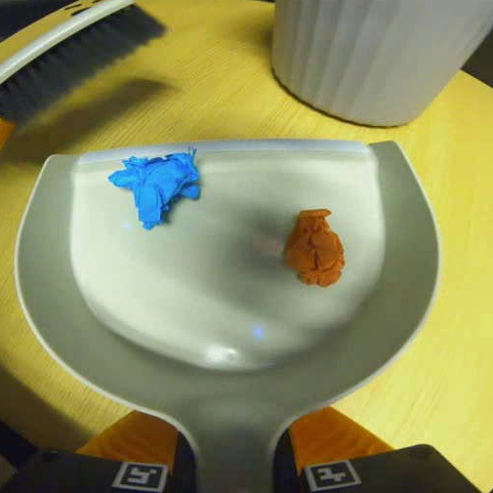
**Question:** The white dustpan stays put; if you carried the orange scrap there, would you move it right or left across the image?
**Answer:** left

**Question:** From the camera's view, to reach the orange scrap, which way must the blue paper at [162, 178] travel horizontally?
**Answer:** right

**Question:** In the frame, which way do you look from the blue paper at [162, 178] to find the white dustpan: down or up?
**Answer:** down

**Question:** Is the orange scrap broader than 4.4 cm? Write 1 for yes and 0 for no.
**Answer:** 0

